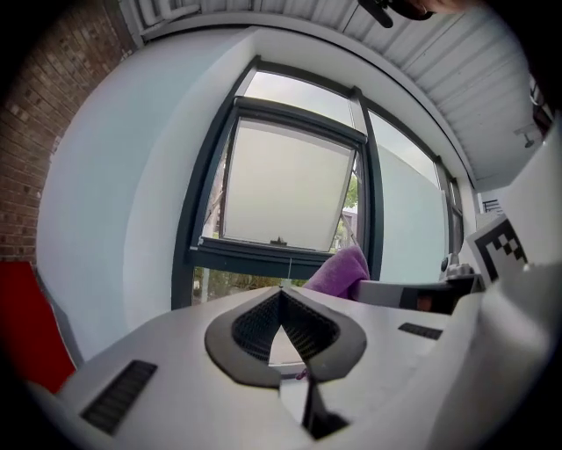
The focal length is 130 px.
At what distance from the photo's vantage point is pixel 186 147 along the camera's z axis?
0.370 meters

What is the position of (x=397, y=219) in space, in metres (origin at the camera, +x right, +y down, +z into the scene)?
(0.849, -0.024, 0.787)

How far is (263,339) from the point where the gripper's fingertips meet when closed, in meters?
0.050

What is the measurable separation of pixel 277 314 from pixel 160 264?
1.470 ft

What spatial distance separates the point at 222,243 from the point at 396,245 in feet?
3.529

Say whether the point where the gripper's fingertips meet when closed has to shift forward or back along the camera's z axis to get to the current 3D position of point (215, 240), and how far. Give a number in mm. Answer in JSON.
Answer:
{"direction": "forward", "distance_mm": 355}

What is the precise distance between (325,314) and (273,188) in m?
0.776

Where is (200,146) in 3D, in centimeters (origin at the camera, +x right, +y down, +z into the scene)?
(-33.8, -32.2, 46.4)

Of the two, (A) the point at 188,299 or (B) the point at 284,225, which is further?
(B) the point at 284,225

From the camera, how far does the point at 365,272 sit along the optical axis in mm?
141

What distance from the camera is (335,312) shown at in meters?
0.065

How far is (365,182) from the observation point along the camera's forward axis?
0.659m

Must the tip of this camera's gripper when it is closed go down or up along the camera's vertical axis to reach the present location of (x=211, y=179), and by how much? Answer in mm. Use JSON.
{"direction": "up", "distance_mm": 230}

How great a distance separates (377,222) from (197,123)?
91.5 cm

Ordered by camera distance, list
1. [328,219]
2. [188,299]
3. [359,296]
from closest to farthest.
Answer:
1. [359,296]
2. [188,299]
3. [328,219]

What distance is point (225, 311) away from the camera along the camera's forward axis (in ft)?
0.216

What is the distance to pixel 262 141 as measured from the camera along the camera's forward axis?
73.2cm

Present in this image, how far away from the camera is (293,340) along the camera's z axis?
0.271 ft

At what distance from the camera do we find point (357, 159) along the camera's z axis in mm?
749

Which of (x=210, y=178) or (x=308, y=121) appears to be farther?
(x=308, y=121)

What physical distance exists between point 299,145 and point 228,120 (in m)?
0.436

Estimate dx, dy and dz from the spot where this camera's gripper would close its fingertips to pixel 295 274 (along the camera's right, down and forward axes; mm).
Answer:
(52, 162, 416)

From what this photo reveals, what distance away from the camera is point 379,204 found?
0.616m

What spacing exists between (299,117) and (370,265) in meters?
0.898

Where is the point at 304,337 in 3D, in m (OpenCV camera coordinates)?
(0.016, 0.079, 0.073)

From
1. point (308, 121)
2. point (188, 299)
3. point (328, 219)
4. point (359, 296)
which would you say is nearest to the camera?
point (359, 296)

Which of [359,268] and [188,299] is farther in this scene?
[188,299]
